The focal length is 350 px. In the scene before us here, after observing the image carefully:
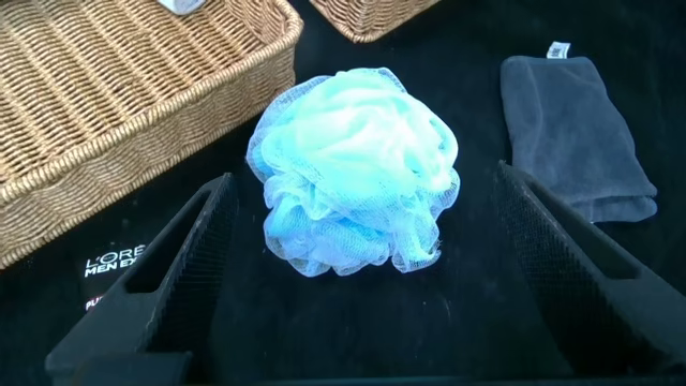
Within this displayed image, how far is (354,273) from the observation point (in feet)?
0.868

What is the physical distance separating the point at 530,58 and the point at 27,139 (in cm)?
45.8

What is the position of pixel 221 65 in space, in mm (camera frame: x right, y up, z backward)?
(-104, 114, -313)

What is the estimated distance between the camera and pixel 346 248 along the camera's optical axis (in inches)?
8.32

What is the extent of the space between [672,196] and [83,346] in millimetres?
465

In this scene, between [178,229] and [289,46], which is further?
[289,46]

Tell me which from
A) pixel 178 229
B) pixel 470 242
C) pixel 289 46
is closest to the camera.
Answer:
pixel 178 229

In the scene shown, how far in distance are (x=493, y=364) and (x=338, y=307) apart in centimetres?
12.2

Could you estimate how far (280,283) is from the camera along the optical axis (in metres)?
0.255

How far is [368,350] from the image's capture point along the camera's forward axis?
246 mm

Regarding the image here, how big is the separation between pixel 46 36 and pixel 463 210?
390mm

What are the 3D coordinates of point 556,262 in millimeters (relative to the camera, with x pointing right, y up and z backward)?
(55, -18, -86)

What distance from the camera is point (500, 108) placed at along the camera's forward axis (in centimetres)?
34.6

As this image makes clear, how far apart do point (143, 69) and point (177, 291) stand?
0.291 meters

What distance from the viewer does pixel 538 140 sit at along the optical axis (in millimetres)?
322

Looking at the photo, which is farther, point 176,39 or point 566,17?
point 566,17

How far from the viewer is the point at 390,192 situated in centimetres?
19.3

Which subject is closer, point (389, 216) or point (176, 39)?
point (389, 216)

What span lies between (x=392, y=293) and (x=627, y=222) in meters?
0.239

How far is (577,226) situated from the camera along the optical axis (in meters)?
0.088

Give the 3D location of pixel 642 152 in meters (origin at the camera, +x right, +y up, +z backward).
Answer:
(0.315, 0.040, -0.352)

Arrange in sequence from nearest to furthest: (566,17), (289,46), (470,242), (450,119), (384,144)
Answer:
(384,144)
(289,46)
(470,242)
(450,119)
(566,17)

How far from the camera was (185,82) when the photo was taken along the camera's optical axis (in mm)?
301
